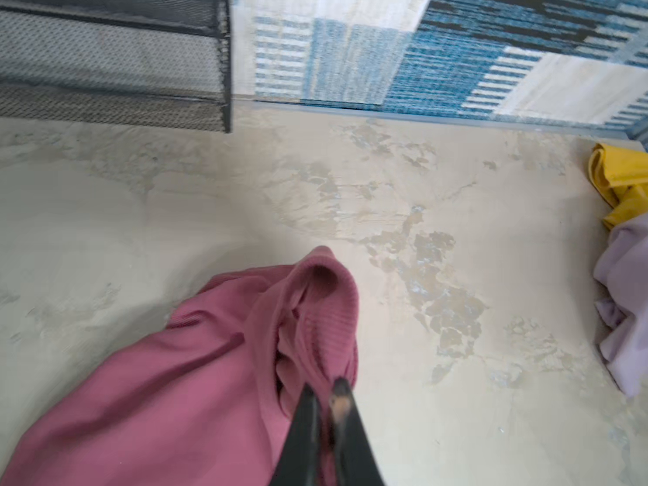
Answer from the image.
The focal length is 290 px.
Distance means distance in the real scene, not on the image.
what is distance between pixel (503, 279) and pixel (601, 12)
No need to be exact. Use a full sentence.
The actual distance between pixel (503, 279) and pixel (601, 12) is close to 13in.
Could you tell me how far apart pixel (177, 179) and pixel (443, 408) really are? No need to be exact. Use a full sentence.
A straight line from pixel (177, 179) to pixel (443, 408) would be 15in long.
Compared with pixel (601, 12), is pixel (539, 70) closer to the camera?
No
Range to pixel (42, 15)? No need to be exact. Use a full sentence.
Relative to the camera, pixel (42, 15) sits at a depth of 11in.
Along the viewing direction, how far away is pixel (177, 179)? No need to be exact. Use a full sentence.
Looking through the camera, pixel (177, 179) is about 13in away.
Of the two, pixel (443, 408) and pixel (503, 279), which is closest to the camera? Use a full sentence.
Pixel (443, 408) and pixel (503, 279) differ in depth, and the closer of them is pixel (443, 408).
What's the camera depth reading for pixel (568, 336)? No need to be exact. Use a full sentence.
In this image, the depth of pixel (568, 336) is roughly 15in.
Taking depth into account, what's the distance between pixel (568, 336) and pixel (539, 70)? No need to be exact. Use a full sentence.
The distance separating pixel (568, 336) and pixel (539, 70) is roughly 14in.
